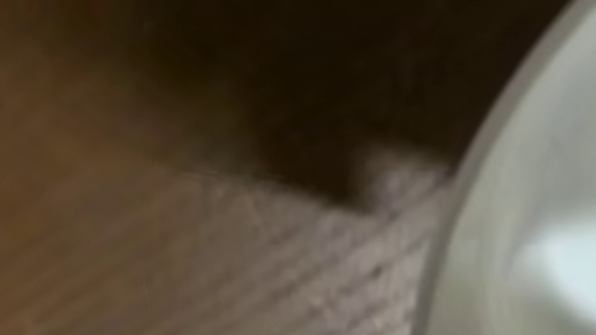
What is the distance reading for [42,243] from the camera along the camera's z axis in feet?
0.436

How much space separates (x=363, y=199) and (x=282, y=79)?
0.023 meters

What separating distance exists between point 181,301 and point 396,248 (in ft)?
0.124

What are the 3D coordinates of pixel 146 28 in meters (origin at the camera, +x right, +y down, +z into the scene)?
(-0.022, -0.021, 0.116)

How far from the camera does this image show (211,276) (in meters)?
0.129

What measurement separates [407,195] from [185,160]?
0.115ft

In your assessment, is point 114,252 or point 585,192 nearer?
point 585,192

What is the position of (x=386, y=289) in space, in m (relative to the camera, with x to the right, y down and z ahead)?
(0.015, 0.020, 0.124)

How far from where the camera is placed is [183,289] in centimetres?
13.1

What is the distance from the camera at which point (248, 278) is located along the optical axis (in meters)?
0.128

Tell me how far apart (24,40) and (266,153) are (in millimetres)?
40

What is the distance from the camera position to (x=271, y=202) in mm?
122

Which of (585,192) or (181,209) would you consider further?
(181,209)

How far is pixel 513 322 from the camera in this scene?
0.342 ft

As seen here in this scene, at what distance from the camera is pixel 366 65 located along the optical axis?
11.1 cm

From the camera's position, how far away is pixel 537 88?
10.0 centimetres

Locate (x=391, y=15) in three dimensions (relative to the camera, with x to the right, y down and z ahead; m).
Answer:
(0.014, -0.022, 0.108)

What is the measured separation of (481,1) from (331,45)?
0.90 inches

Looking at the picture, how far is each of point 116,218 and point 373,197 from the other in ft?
0.138

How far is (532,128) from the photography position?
10.1cm
